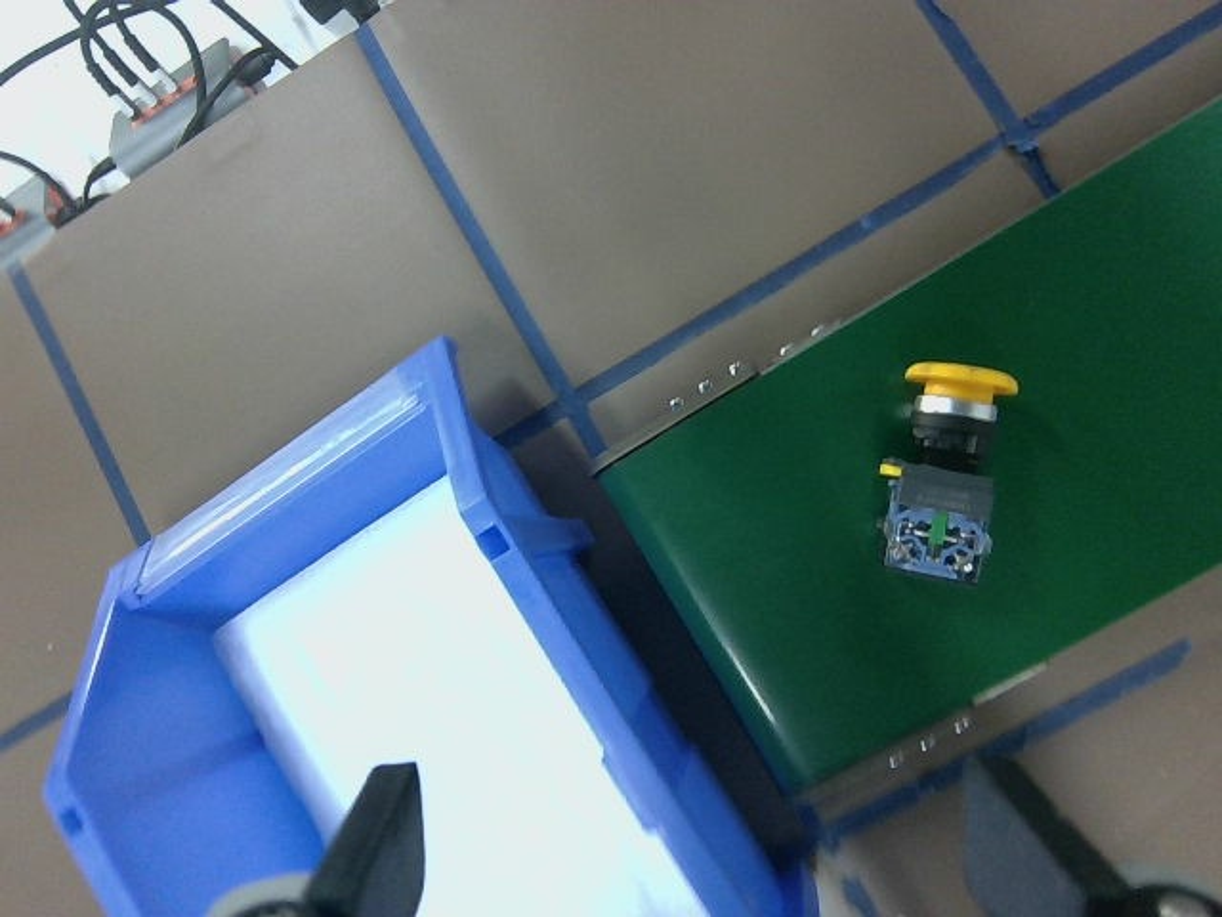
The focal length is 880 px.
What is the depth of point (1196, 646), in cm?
38.8
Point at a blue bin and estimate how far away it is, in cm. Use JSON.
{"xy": [176, 807], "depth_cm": 35.5}
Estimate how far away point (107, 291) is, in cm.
48.6
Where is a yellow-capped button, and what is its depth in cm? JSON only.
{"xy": [951, 381], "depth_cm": 33.7}
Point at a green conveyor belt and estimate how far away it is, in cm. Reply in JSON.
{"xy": [753, 505], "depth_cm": 35.2}
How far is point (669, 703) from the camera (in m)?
0.415
